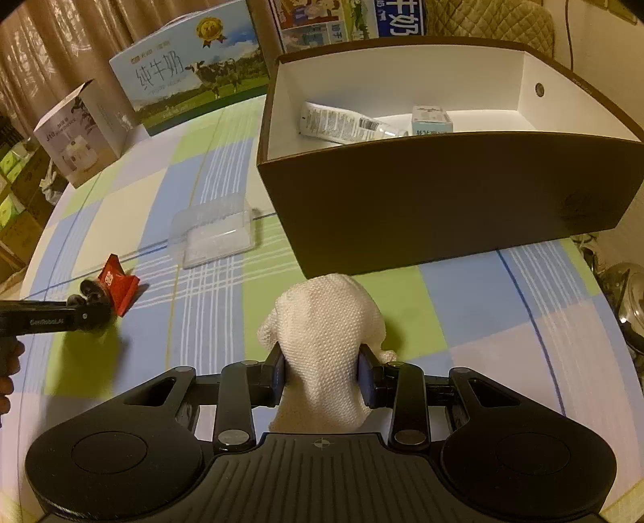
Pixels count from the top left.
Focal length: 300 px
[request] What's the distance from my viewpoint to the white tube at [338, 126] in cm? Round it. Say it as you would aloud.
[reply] Thirty-three centimetres.
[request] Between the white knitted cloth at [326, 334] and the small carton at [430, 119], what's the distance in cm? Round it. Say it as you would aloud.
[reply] Twenty-three centimetres.
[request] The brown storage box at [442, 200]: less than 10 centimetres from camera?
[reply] No.
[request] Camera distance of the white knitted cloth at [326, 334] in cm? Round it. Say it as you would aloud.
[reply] Twelve centimetres.
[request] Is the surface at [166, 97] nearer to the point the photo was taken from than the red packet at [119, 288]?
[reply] No.
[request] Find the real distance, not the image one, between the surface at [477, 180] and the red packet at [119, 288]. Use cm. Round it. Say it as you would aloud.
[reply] Thirty-three centimetres.
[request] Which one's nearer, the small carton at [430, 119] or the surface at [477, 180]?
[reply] The surface at [477, 180].
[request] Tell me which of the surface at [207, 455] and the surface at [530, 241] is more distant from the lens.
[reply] The surface at [530, 241].
